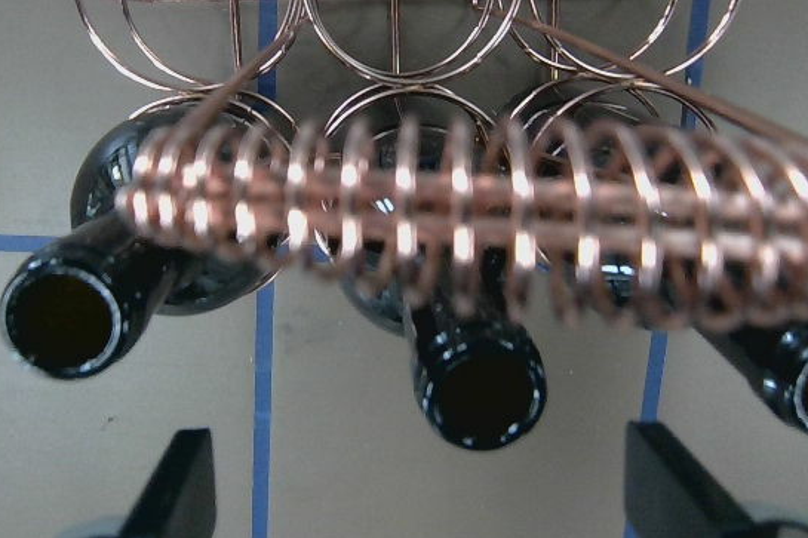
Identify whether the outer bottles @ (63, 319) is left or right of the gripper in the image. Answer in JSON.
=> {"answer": "left"}
